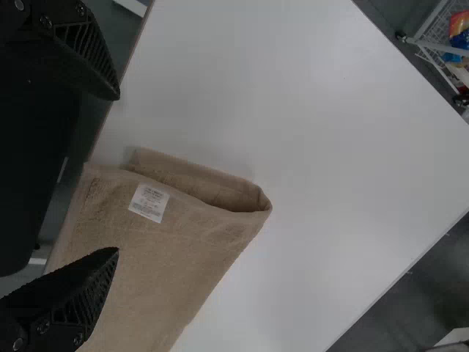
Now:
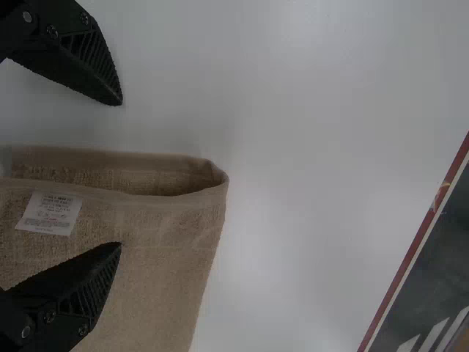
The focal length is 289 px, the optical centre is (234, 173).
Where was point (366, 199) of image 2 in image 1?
[353, 257]
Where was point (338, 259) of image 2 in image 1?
[315, 296]
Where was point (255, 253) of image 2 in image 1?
[257, 275]
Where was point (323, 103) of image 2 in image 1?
[349, 183]
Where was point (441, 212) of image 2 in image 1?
[408, 271]
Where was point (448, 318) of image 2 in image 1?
out of view
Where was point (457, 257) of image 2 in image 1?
[408, 316]
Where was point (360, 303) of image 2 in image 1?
[317, 335]
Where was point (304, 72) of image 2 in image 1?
[344, 160]
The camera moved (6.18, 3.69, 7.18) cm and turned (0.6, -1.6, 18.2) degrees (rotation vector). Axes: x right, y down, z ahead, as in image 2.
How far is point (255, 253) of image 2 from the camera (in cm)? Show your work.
In image 1: (257, 275)
Lens distortion: small
Corrected for the turn = (257, 275) rotated by (-0.6, 1.6, -18.2) degrees = (297, 265)
Shift in x = 297 − 255 = 42 px
Pixels from centre = 297 − 234 = 63 px
Depth = (focal length × move right − pixels from centre × move ahead) / shift = (289 × 6.18 − 63 × 7.18) / 42 = (1786.02 − 452.34) / 42 = 1333.68 / 42 = 31.8 cm
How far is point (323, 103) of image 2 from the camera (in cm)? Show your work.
In image 1: (349, 183)
Lens distortion: small
Corrected for the turn = (349, 183) rotated by (-0.6, 1.6, -18.2) degrees = (356, 148)
Shift in y = 148 − 103 = 45 px
Pixels from centre = 148 − 173 = -25 px
Depth = (focal length × move down − pixels from centre × move ahead) / shift = (289 × 3.69 − (-25) × 7.18) / 45 = (1066.41 − (-179.5)) / 45 = 1245.91 / 45 = 27.7 cm
